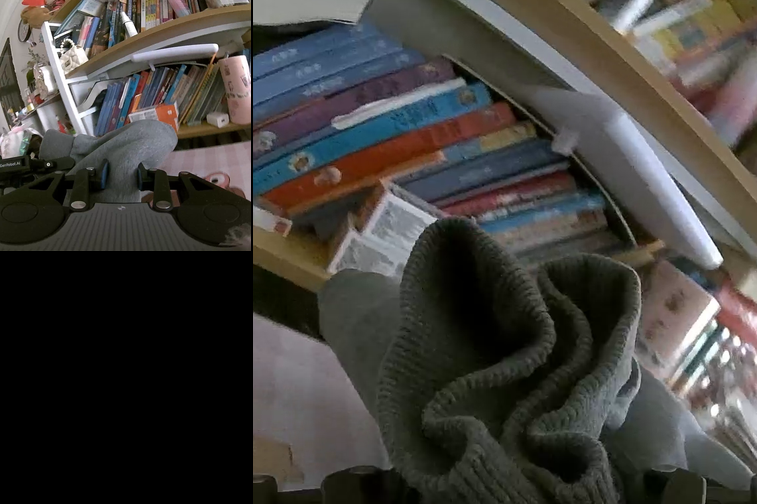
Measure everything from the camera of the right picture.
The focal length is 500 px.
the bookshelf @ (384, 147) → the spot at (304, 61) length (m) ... 0.105
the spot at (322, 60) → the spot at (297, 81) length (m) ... 0.027
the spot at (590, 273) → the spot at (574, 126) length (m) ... 0.309
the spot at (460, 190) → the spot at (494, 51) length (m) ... 0.160
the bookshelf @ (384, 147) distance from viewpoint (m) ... 0.414
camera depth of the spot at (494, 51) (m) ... 0.487
